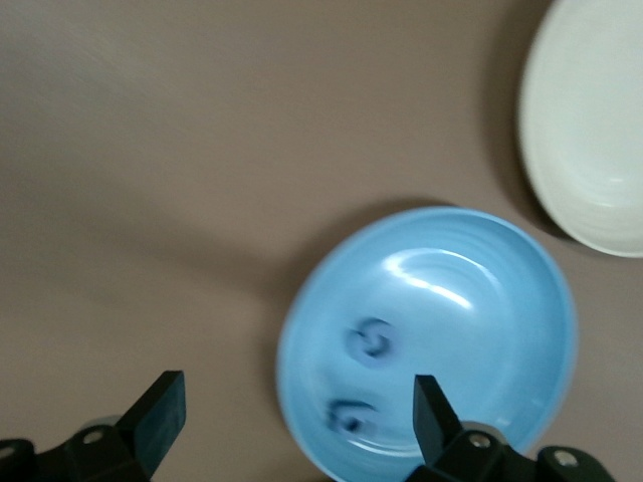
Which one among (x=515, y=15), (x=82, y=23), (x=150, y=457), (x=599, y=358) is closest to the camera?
(x=150, y=457)

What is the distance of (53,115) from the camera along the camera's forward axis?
208 mm

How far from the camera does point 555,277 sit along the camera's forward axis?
24.8 cm

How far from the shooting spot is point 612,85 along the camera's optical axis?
0.25m

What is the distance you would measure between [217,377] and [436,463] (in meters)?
0.19

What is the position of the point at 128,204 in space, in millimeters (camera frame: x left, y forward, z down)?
(113, 222, -23)

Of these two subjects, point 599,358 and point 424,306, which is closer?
point 424,306

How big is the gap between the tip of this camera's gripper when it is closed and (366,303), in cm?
9.8

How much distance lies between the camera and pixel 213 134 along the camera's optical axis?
223 mm

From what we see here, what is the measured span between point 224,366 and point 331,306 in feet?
0.26

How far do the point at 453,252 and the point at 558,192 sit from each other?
8.1cm

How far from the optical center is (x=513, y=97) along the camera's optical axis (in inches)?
9.86

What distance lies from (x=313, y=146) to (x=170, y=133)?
82 mm

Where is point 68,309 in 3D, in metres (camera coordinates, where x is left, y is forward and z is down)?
(0.149, 0.225, 0.038)

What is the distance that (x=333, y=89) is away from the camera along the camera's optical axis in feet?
0.76

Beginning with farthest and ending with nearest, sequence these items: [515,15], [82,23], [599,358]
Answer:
[599,358] > [515,15] > [82,23]

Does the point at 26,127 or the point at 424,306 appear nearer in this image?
the point at 26,127

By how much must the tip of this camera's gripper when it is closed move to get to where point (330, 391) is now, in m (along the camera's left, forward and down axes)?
(-0.014, 0.090, 0.033)

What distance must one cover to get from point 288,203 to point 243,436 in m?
0.16

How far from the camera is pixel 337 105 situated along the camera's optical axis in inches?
9.15

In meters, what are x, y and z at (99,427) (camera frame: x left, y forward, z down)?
(0.063, 0.107, 0.051)

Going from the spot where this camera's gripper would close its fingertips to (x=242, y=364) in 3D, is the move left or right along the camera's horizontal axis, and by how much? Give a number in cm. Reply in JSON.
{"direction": "left", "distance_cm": 4.2}

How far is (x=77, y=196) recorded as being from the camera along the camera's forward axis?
216mm

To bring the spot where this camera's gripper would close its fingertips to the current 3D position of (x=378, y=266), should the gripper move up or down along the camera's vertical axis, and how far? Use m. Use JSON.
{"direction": "up", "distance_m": 0.049}

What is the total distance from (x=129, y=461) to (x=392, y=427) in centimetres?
21.8

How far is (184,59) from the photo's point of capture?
0.703 ft

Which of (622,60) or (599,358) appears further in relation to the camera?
(599,358)
